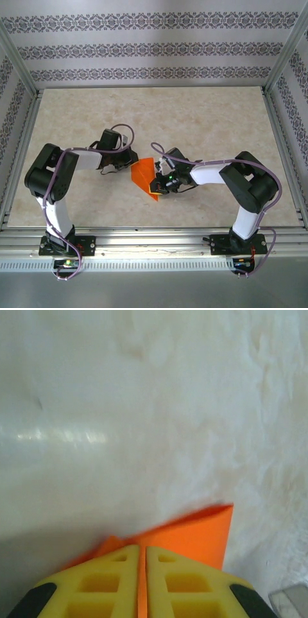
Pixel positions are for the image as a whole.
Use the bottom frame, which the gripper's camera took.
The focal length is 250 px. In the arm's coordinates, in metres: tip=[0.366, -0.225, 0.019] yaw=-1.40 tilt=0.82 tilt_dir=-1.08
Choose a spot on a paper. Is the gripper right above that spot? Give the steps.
Paper: pixel (196, 531)
Spot straight below the gripper: (135, 553)
Error right in the picture ≈ 0.035 m
Error up in the picture ≈ -0.001 m
Picture right, in the arm's axes = (cos(yaw), sin(yaw)) = (cos(-1.40), sin(-1.40)) = (0.170, -0.985)
Picture up, in the arm's axes = (-sin(yaw), cos(yaw)) = (0.985, 0.170)
Move = error right × picture right + error up × picture up = 0.035 × (0.170, -0.985) + (-0.001) × (0.985, 0.170) = (0.005, -0.035) m
New position = tip + move = (0.366, -0.225) + (0.005, -0.035) = (0.371, -0.260) m
Length of the move = √(0.005² + (-0.035)²) = 0.035 m
Lined up (within 0.02 m)? 0.035 ≥ 0.02, so no
